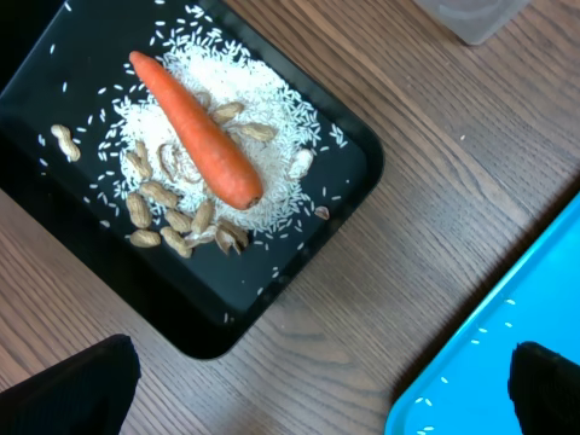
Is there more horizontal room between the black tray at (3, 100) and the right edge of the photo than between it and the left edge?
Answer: yes
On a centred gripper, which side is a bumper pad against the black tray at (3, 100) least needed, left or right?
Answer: right
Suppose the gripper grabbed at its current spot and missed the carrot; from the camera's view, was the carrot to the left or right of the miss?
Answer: left
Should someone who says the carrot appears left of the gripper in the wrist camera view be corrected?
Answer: no
